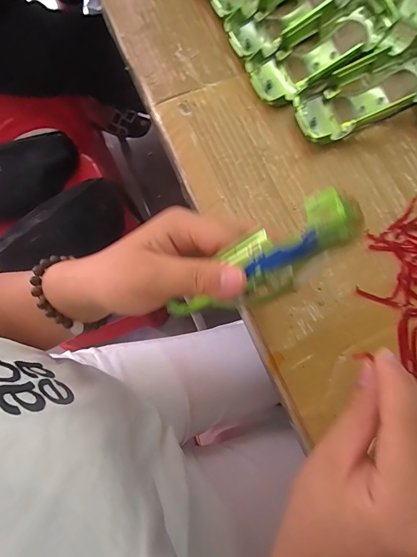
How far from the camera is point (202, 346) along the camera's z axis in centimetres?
44.4

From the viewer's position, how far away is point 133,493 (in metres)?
0.22

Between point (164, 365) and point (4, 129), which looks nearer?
point (164, 365)

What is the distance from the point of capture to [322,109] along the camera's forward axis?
0.33 m

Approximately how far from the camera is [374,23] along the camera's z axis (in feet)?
1.08

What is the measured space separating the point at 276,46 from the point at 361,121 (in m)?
0.11

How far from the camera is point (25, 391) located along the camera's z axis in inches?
7.55

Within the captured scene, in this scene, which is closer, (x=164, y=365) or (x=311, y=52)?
(x=311, y=52)

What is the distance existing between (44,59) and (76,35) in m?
0.08

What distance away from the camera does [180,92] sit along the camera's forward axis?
0.33m

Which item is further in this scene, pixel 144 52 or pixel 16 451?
pixel 144 52

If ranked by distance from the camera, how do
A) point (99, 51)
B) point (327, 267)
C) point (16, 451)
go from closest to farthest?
point (16, 451) < point (327, 267) < point (99, 51)

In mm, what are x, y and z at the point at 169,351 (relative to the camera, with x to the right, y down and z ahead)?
(-56, 107, 452)

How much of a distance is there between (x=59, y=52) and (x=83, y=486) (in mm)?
797

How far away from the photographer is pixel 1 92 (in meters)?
0.73

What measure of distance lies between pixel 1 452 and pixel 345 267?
276 millimetres

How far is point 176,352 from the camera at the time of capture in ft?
1.47

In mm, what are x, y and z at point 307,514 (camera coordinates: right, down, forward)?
(49, 117, 151)

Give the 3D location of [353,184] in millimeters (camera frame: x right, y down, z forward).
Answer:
(133, -84, 310)

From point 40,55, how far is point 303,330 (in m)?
0.76

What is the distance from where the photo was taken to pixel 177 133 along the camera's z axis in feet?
1.04

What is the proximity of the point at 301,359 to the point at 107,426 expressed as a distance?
0.16 metres

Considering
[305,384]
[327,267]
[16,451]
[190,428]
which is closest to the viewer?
[16,451]
